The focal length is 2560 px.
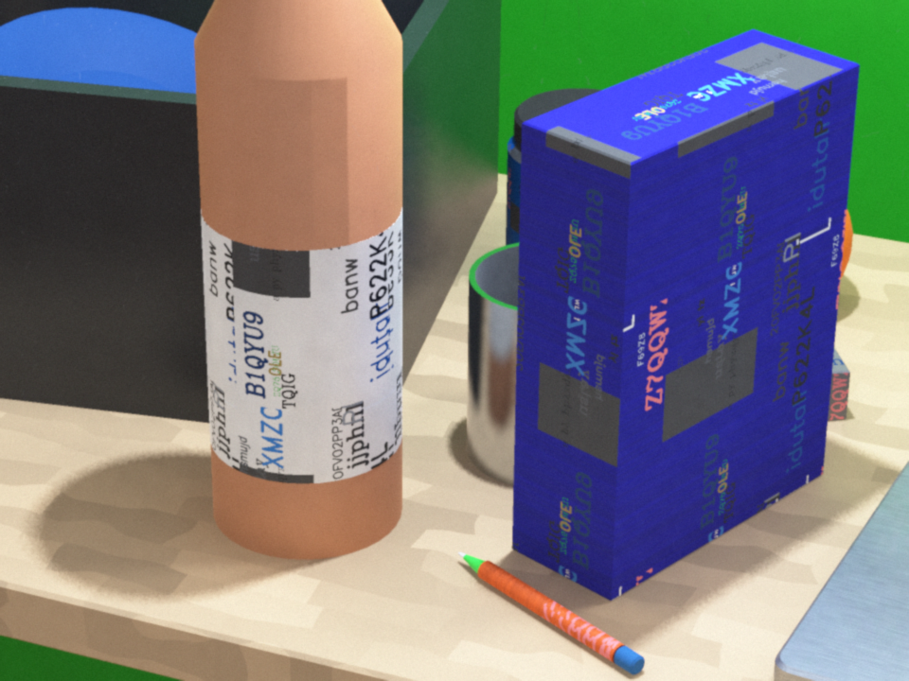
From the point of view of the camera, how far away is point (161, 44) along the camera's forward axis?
1.381 meters

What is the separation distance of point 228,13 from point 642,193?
18.6 centimetres

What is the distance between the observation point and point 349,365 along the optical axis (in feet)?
3.648

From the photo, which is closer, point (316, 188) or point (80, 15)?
point (316, 188)

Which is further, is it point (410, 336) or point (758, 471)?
point (410, 336)

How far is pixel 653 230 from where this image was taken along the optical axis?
1.052 meters

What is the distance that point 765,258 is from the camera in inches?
44.12

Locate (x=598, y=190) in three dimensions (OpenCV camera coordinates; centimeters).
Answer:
(5.9, -6.1, 104.3)

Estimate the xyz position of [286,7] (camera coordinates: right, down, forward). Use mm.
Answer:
(-69, -136, 1043)

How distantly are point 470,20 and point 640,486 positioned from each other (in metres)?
0.354

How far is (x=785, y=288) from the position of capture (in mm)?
1141

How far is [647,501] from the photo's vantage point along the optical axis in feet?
3.667

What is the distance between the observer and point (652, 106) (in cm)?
107.7

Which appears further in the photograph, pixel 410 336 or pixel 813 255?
pixel 410 336

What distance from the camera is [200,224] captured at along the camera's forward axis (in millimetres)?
1210

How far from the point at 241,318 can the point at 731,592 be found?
24.8cm

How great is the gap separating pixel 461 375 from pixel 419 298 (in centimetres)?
4.6
